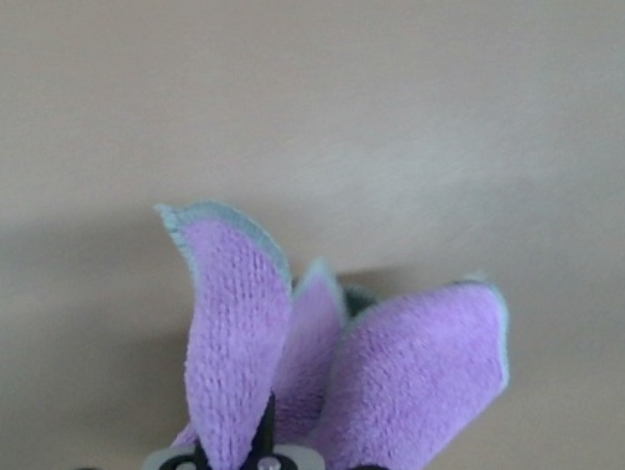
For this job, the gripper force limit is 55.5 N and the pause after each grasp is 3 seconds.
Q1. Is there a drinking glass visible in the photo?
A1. No, there is no drinking glass visible.

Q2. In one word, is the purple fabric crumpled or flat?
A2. Crumpled

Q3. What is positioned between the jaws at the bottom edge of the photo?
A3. A purple cloth

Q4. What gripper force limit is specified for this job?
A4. 55.5 N

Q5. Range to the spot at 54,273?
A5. About 310 millimeters.

